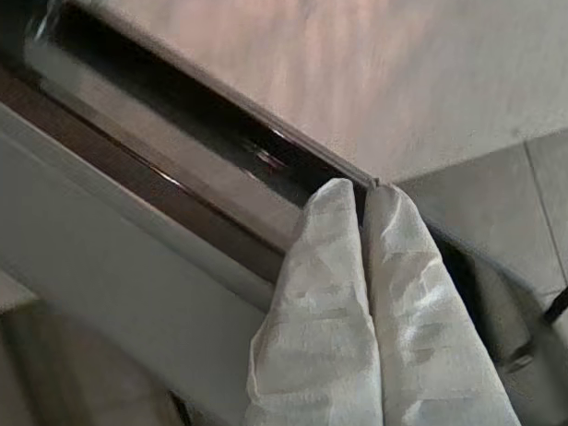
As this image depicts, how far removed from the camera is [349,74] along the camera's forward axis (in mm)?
370

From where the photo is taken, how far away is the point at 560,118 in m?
0.34

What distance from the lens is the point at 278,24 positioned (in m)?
0.38

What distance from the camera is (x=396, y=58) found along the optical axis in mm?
360

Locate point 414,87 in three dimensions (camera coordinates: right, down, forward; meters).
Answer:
(0.079, -0.076, 0.360)

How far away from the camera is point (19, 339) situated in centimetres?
132.0

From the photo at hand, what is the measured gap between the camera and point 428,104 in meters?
0.36

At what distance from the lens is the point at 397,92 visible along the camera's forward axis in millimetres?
363

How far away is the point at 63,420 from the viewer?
51.77 inches

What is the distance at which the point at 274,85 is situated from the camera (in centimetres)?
38.7
